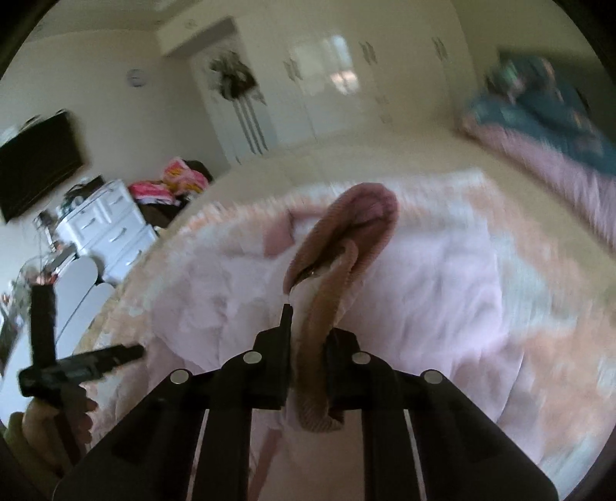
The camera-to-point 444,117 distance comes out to 192 centimetres.
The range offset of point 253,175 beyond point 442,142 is 26 centimetres.
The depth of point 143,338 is 37 centimetres.
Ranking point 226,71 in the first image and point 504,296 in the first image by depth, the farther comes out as point 226,71 in the first image.
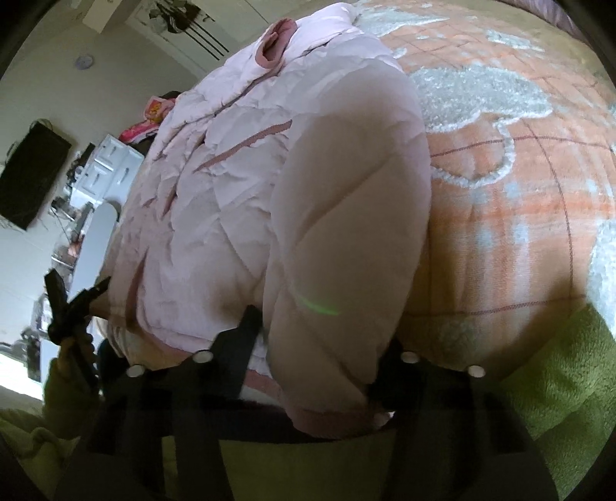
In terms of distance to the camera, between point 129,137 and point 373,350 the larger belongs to point 129,137.
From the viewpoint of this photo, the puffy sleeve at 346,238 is 8 centimetres away.
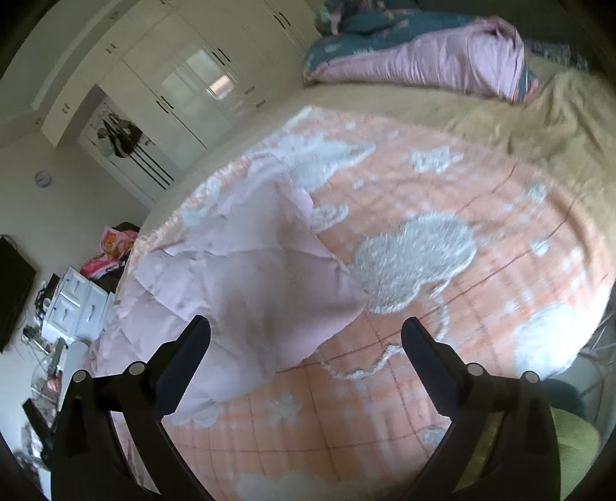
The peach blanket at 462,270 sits 16 centimetres from the camera.
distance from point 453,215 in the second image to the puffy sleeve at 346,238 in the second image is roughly 6 centimetres
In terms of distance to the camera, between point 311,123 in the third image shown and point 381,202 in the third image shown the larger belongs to point 311,123 in the third image shown.
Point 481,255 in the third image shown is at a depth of 16 centimetres.
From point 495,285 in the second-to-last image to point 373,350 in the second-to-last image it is 6 centimetres.
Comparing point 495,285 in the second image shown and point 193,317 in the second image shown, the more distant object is point 193,317 in the second image shown.
